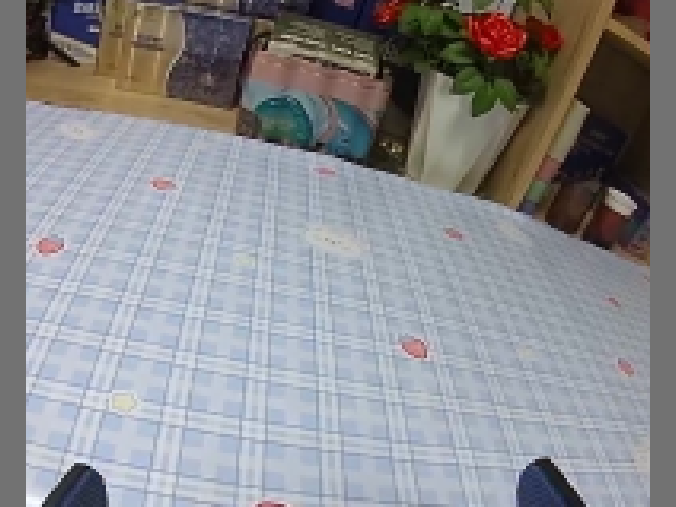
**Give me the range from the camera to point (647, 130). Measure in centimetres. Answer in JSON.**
{"value_cm": 100.4}

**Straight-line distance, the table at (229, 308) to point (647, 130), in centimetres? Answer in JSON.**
{"value_cm": 106.6}

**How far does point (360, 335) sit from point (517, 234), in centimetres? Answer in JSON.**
{"value_cm": 40.8}

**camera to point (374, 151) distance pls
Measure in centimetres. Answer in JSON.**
{"value_cm": 84.9}

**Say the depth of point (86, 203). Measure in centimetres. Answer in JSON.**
{"value_cm": 45.4}

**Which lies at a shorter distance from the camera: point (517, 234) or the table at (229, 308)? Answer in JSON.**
{"value": "table at (229, 308)"}

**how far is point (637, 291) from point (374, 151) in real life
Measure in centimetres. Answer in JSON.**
{"value_cm": 49.8}

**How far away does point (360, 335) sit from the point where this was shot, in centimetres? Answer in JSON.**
{"value_cm": 41.8}

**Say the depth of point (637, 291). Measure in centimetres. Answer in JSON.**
{"value_cm": 73.9}

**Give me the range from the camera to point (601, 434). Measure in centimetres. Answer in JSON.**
{"value_cm": 41.2}

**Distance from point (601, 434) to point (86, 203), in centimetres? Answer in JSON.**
{"value_cm": 54.1}

